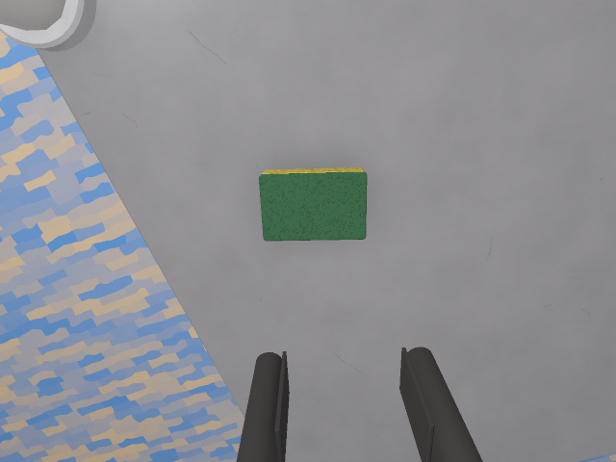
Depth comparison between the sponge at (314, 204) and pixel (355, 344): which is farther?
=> Pixel (355, 344), it's more distant.
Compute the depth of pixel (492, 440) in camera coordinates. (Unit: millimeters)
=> The camera is 437 mm from pixel (492, 440).
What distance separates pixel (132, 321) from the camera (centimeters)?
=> 129.7 cm from the camera.
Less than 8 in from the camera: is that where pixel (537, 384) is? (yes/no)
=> No.
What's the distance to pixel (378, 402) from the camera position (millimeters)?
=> Around 427 mm.
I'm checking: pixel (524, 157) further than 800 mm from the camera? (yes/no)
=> No.
